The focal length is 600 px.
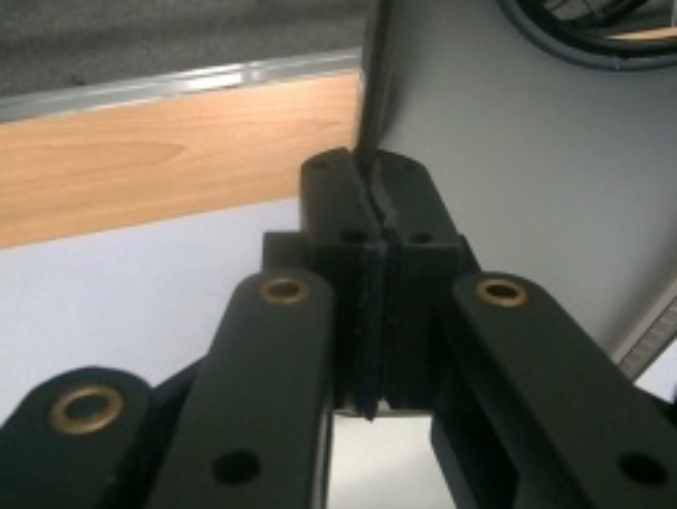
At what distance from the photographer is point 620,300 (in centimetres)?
17.6

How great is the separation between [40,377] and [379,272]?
206mm

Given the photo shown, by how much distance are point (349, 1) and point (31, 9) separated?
692mm

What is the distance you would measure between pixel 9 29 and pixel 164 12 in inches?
12.41

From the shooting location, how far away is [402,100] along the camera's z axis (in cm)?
11.7

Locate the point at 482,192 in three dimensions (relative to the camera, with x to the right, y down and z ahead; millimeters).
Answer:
(34, -15, 143)

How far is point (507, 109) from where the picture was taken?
4.83 inches

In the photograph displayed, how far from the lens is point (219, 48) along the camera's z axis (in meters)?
1.252

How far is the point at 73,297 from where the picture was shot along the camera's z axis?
26.2cm

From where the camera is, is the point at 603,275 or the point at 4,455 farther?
the point at 603,275

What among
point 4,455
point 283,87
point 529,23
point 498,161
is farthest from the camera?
point 283,87

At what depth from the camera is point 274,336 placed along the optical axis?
7.1 centimetres

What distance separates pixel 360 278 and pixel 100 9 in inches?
54.56

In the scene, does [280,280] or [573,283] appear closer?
[280,280]

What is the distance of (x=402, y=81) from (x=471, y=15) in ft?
0.055

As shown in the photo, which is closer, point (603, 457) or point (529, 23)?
point (603, 457)

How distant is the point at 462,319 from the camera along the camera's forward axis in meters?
0.076

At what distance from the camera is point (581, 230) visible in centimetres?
15.7

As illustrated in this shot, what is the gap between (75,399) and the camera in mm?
63

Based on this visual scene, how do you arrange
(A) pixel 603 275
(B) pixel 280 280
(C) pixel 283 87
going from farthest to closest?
(C) pixel 283 87
(A) pixel 603 275
(B) pixel 280 280

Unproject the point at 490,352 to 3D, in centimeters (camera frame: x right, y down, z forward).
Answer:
(1.7, 1.1, 6.9)

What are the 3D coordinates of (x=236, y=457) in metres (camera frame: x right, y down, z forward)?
(-0.010, 0.019, 0.056)

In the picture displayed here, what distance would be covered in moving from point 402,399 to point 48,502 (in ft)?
0.177
